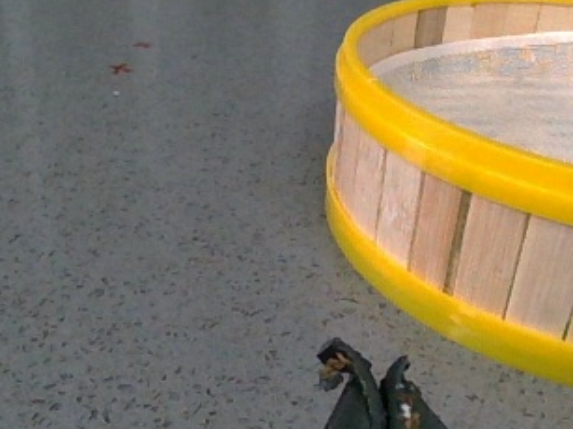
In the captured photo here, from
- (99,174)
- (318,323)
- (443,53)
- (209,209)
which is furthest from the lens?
(443,53)

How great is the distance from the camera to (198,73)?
440mm

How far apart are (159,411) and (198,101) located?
0.231 meters

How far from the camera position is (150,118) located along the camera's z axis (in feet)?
1.240

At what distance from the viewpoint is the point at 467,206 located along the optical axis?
8.31 inches

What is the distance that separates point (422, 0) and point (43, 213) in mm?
193

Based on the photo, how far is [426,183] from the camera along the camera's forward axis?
22.0 cm

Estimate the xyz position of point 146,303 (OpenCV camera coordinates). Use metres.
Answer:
(-0.045, 0.029, 0.242)

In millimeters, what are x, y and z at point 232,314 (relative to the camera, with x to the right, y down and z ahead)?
(-17, 32, 239)

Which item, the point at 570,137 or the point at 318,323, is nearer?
the point at 318,323

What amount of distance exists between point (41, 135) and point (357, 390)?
296 mm

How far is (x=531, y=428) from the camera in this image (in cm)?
20.1

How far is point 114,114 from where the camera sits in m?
0.381

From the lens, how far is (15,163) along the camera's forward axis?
0.327 meters

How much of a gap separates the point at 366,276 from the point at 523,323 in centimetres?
6.0

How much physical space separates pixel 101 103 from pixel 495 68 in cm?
20.1

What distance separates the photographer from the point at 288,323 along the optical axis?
23.7 cm

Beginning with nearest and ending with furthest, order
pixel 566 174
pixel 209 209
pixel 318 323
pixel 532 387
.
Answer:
pixel 566 174 → pixel 532 387 → pixel 318 323 → pixel 209 209

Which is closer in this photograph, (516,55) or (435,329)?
(435,329)

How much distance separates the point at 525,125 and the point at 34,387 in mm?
219

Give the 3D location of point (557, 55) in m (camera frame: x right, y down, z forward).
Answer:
(0.136, -0.080, 0.375)

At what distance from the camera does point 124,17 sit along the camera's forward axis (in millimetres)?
538

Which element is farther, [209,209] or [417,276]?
[209,209]
